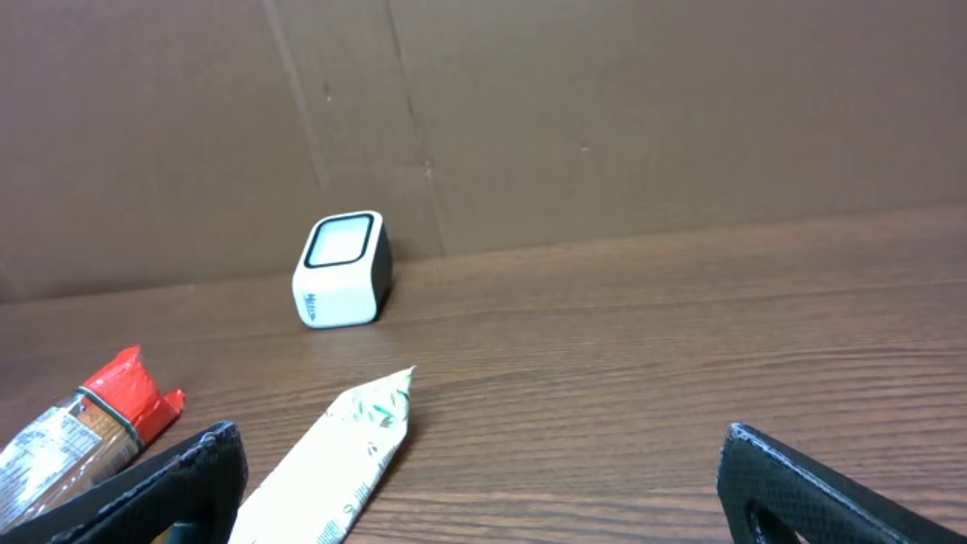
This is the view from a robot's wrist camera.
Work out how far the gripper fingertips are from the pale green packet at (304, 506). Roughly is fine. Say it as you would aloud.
twenty-three centimetres
